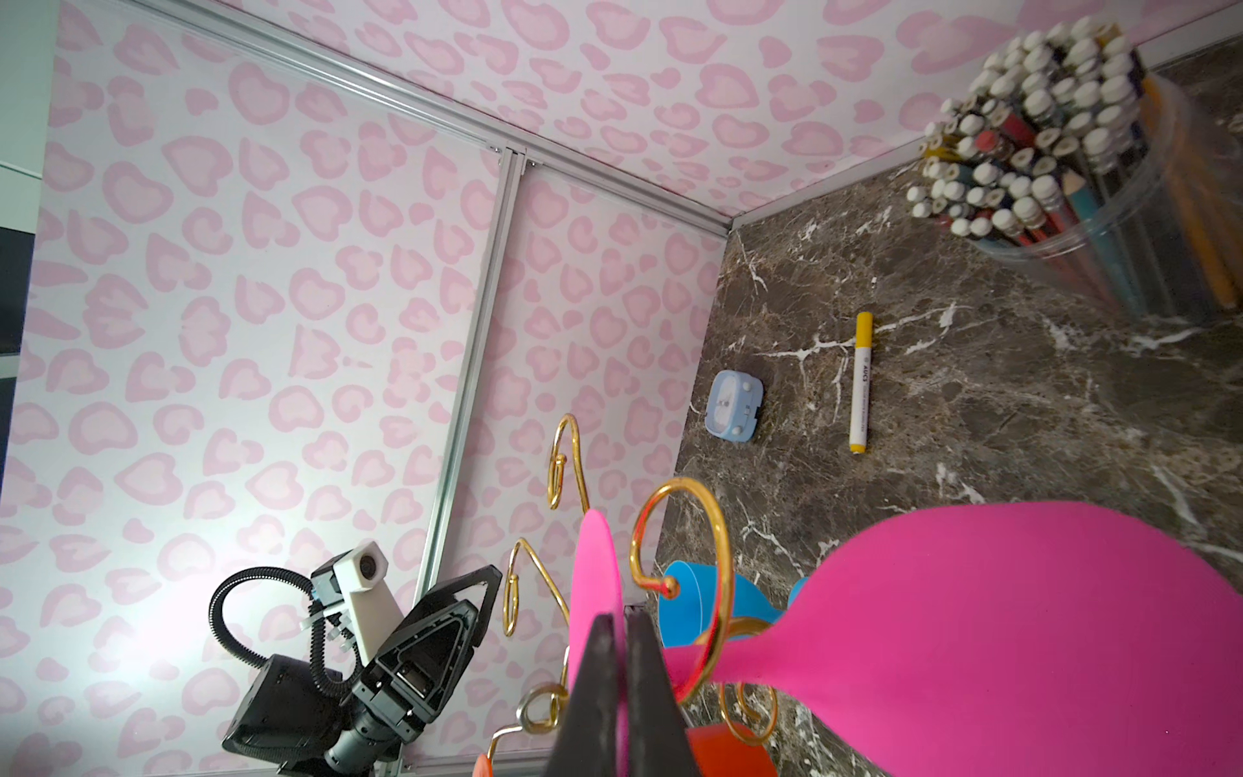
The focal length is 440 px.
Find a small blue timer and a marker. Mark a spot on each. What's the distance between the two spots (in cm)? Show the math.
Small blue timer: at (735, 395), depth ≈ 59.0 cm
Marker: at (865, 316), depth ≈ 46.1 cm
Difference in the image plane ≈ 13.0 cm
Depth difference = 59.0 − 46.1 = 12.9 cm
Distance = √(difference in the image plane² + depth difference²) = √(13.0² + 12.9²) = 18.3 cm
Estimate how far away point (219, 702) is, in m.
0.69
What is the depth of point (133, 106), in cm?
57.3
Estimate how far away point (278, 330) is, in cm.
65.4
